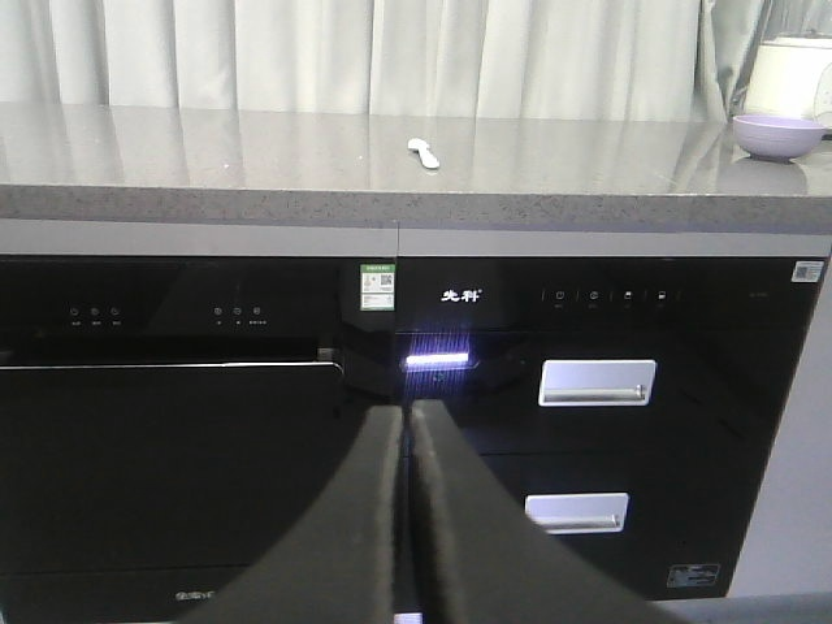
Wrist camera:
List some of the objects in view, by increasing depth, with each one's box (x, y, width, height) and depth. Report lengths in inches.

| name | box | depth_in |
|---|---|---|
| black built-in appliance | [0, 256, 393, 368] | 34.2 |
| black built-in appliance | [394, 257, 429, 342] | 37.0 |
| lavender bowl | [733, 114, 93, 47] | 38.7 |
| white container | [745, 36, 87, 93] | 48.4 |

